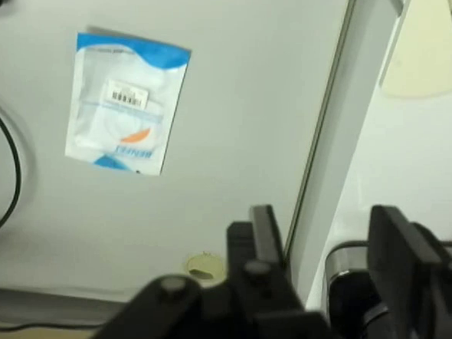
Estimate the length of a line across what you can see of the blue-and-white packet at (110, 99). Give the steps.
Real size ~ 14.1 cm
Opposite edges: (71, 92), (175, 112)
Size in pixels = sqrt((175 - 71)**2 + (112 - 92)**2) = 106 px
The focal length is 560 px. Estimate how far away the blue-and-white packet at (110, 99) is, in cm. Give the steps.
Depth = focal length * real size / size in pixels = 560 * 14.1 / 106 = 74.5 cm
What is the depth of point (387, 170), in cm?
60.2
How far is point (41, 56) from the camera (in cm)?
72.8
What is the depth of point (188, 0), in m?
0.670
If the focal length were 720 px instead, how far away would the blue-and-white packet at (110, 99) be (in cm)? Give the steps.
Depth = focal length * real size / size in pixels = 720 * 14.1 / 106 = 95.8 cm
